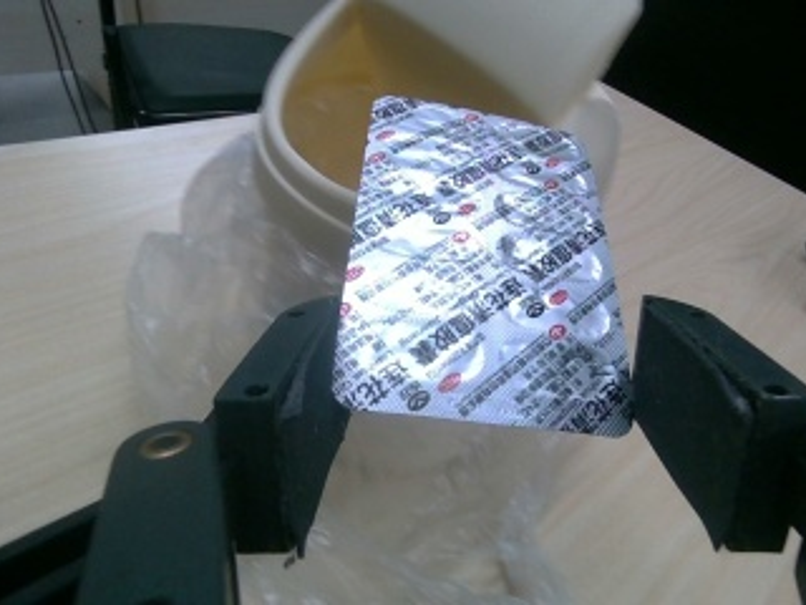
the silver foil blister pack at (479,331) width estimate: 4.9cm.
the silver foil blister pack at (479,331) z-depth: 9.4cm.
